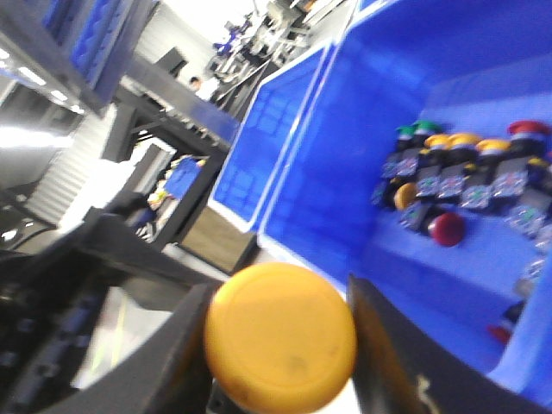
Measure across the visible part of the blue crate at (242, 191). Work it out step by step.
Actual size ~ 33.0 cm
Edges: (230, 221), (300, 57)
Size in the image = sqrt((300 - 230)**2 + (221 - 57)**2) = 178 px
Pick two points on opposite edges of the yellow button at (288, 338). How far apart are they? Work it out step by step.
Actual size ~ 3.5 cm
Edges: (204, 338), (355, 338)
Size in the image = 355 - 204 = 151 px
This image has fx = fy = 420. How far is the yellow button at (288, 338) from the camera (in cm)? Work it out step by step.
Depth = focal length * actual size / size in the image = 420 * 3.5 / 151 = 9.7 cm
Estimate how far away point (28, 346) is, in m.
0.17
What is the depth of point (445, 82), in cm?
60.8
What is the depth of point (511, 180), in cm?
40.7
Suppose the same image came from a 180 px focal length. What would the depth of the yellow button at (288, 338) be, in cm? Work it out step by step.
Depth = focal length * actual size / size in the image = 180 * 3.5 / 151 = 4.2 cm
